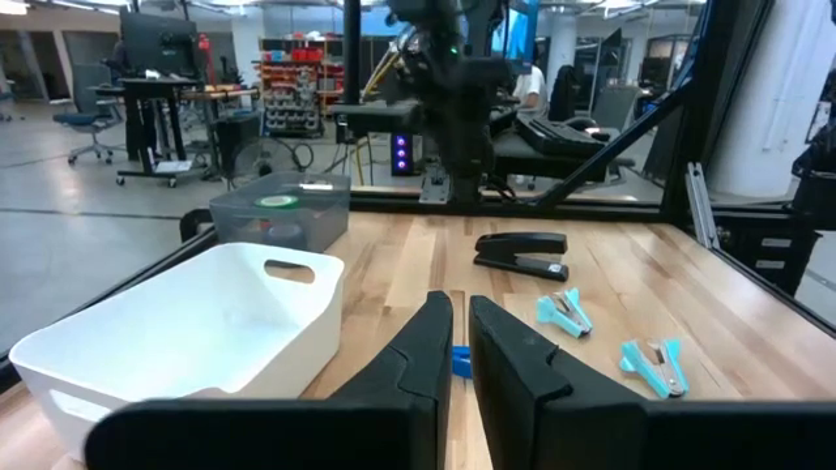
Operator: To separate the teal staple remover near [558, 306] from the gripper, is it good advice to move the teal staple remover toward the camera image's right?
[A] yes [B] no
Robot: [A]
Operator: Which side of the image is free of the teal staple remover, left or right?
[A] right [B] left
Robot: [B]
